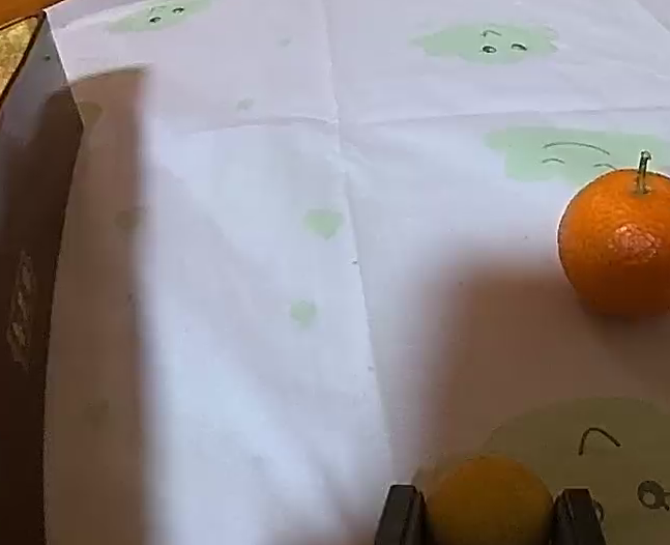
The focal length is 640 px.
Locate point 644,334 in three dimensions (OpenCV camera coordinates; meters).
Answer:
(0.079, 0.015, 0.149)

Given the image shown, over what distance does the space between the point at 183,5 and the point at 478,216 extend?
0.25 m

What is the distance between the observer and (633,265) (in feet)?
0.45

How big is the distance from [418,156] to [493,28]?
117mm

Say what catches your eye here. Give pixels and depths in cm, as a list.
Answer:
- small yellow fruit [491,516]: 10.3 cm
- orange mandarin [636,244]: 13.5 cm

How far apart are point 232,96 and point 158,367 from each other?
13.6 centimetres

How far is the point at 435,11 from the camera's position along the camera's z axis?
0.30m

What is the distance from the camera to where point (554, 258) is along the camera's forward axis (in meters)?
0.17

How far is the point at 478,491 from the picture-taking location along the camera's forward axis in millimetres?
106

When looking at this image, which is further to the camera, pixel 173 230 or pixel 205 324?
pixel 173 230

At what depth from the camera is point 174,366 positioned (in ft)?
0.52

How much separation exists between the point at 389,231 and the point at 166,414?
83 millimetres

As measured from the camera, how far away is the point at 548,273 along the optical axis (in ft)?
0.55

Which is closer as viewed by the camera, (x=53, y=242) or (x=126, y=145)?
(x=53, y=242)

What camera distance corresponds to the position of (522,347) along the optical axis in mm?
151

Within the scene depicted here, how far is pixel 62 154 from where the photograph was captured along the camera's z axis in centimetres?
21.9

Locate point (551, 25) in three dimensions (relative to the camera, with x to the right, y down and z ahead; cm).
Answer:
(10.1, -12.6, 28.7)

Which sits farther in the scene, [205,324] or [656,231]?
[205,324]
